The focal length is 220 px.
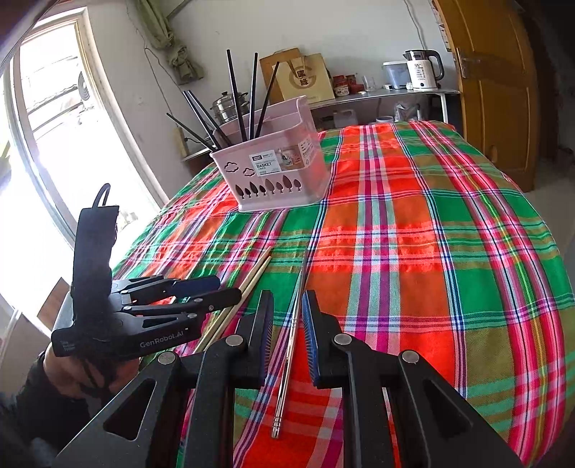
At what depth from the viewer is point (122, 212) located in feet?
10.241

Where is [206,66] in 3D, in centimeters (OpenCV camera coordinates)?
(-64.9, -142.5, 129.0)

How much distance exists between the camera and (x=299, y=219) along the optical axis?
0.282m

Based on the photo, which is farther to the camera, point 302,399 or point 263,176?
point 263,176

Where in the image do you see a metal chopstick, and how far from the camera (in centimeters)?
(292,345), 15.9 centimeters

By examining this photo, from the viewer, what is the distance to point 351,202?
26.7cm

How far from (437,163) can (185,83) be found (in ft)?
6.281

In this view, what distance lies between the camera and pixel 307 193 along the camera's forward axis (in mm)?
295

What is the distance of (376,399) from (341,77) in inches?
64.54

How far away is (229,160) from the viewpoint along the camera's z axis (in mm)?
295

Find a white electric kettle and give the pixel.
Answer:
(423,70)

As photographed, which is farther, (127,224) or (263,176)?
(127,224)

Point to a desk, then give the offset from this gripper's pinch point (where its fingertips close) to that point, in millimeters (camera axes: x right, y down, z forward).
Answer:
[449,230], offset (162, -48, 48)

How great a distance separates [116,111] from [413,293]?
1664 millimetres

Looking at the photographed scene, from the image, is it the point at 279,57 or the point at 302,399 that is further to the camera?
the point at 279,57

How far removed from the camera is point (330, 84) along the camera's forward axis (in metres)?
1.061

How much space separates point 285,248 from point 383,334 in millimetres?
143

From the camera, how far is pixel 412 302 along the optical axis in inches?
5.80

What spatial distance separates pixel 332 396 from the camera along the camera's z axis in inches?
4.68

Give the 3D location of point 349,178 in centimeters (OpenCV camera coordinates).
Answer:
(9.7, -9.7, 31.7)
